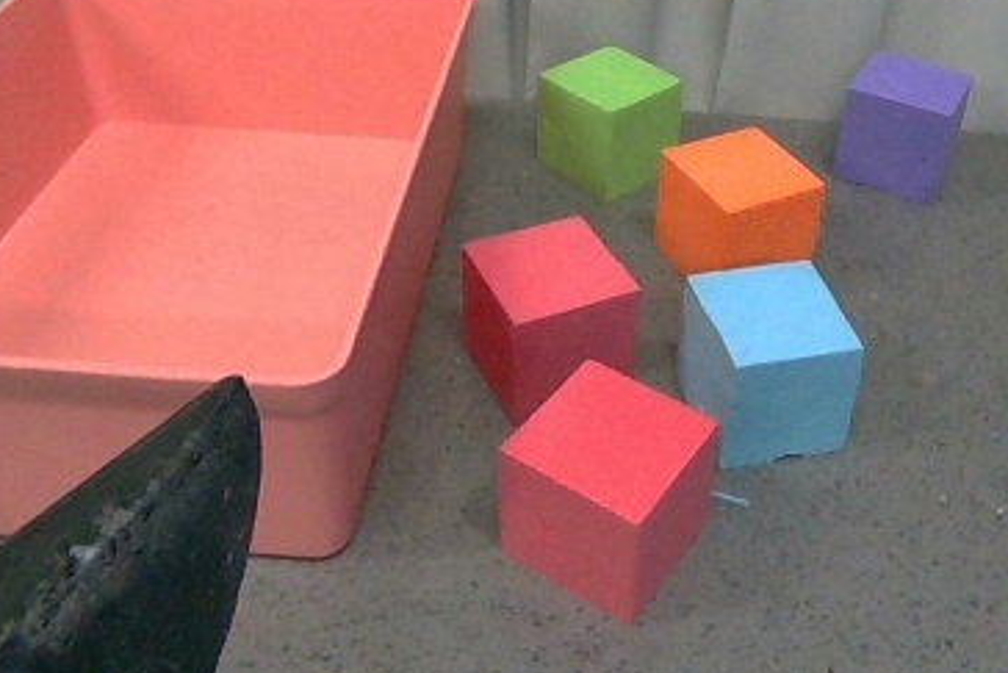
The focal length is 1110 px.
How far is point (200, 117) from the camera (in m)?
0.676
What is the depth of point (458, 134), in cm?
62.3
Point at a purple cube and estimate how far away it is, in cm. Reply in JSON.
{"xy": [904, 103], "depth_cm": 63.0}
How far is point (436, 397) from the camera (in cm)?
49.9
